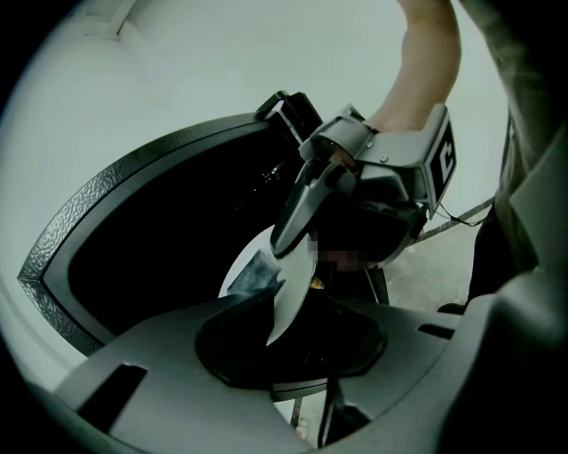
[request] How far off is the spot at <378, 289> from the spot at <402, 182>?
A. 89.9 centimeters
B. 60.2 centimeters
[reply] B.
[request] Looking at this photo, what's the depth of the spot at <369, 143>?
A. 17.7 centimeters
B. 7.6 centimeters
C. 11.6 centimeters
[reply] B.
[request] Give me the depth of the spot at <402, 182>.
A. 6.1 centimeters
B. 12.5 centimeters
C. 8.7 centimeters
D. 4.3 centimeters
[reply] A.
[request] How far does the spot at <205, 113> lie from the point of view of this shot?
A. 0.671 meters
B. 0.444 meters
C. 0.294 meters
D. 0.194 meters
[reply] B.
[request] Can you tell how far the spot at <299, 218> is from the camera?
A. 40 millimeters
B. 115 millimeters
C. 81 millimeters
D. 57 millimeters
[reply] B.
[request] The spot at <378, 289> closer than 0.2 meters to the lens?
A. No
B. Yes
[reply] A.
